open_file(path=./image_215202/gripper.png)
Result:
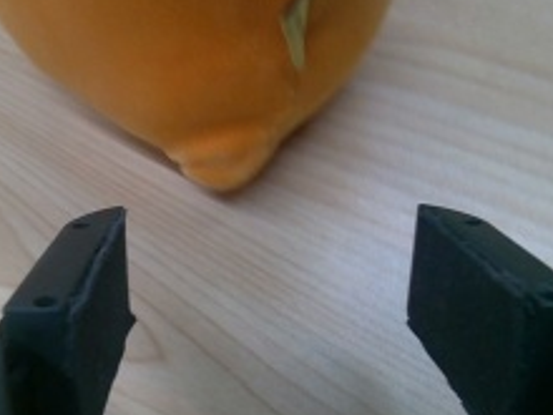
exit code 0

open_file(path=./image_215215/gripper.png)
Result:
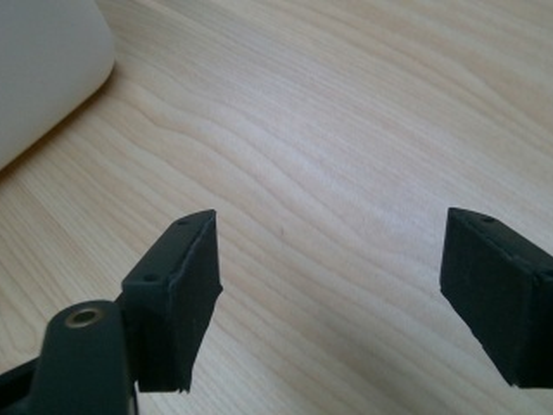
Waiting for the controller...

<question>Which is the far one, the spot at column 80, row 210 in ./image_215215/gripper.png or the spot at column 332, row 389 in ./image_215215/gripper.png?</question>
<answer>the spot at column 80, row 210 in ./image_215215/gripper.png</answer>
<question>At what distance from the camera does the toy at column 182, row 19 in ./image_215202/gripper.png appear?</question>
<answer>10.7 cm</answer>
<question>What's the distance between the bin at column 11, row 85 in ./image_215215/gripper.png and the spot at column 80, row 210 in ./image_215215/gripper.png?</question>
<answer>6.4 cm</answer>
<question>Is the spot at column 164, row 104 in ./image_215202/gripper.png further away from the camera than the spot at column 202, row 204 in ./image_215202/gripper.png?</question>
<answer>no</answer>
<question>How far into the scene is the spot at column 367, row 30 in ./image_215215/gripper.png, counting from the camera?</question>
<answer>22.2 cm</answer>
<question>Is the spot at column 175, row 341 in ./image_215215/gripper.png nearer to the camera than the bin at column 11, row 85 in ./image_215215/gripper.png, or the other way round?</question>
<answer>the spot at column 175, row 341 in ./image_215215/gripper.png</answer>
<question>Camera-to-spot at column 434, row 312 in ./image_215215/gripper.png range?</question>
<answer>15.2 cm</answer>
